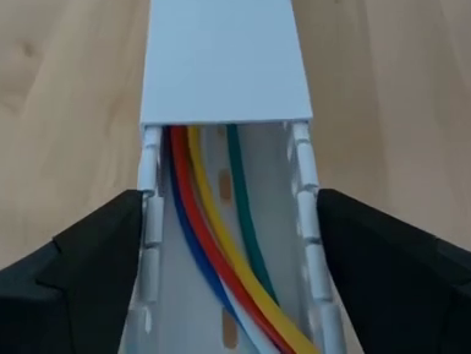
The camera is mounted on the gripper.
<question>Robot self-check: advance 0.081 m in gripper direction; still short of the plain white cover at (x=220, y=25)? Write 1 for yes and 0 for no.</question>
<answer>0</answer>
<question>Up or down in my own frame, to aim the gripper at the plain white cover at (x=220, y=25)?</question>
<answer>up</answer>
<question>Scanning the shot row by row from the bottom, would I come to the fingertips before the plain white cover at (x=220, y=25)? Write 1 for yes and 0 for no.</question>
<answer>1</answer>
